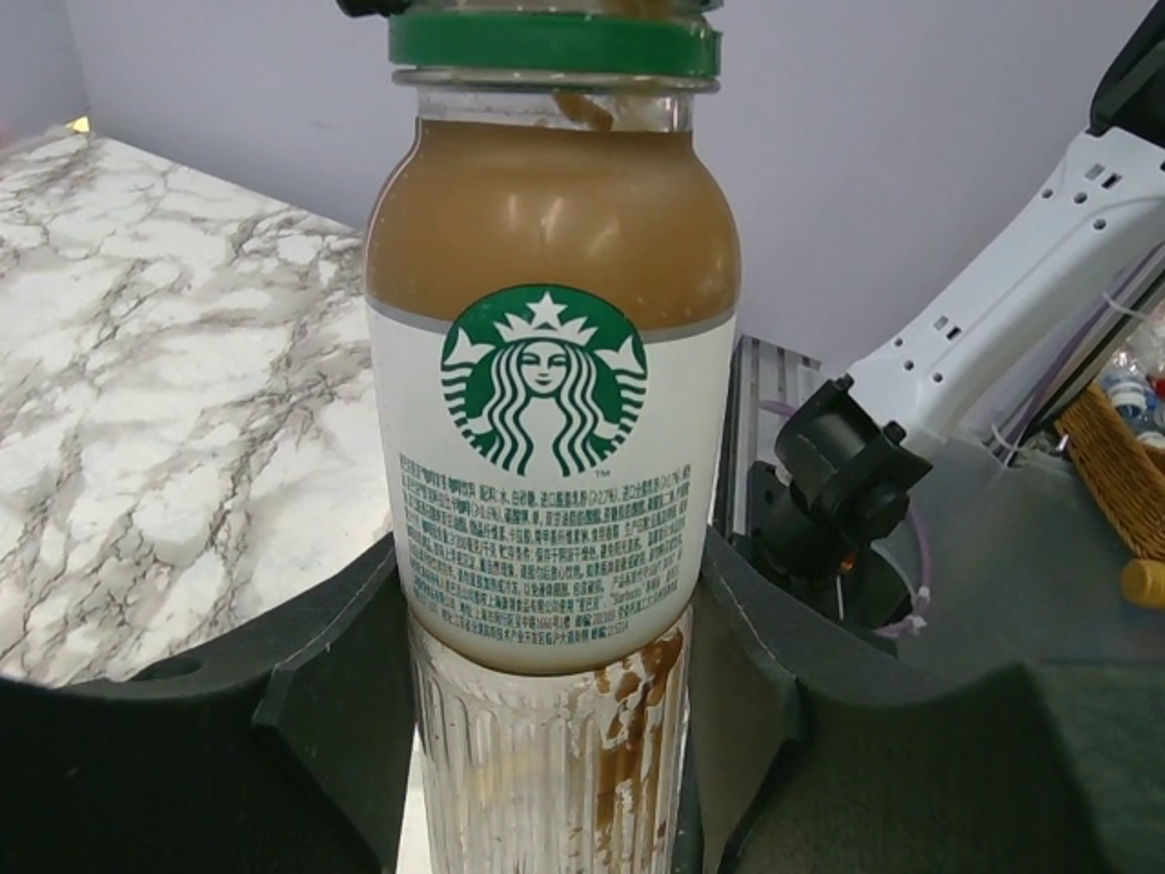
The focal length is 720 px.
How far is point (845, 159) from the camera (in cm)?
64.9
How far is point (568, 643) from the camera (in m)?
0.10
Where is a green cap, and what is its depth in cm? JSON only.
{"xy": [483, 40], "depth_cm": 7.4}
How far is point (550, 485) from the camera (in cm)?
8.9
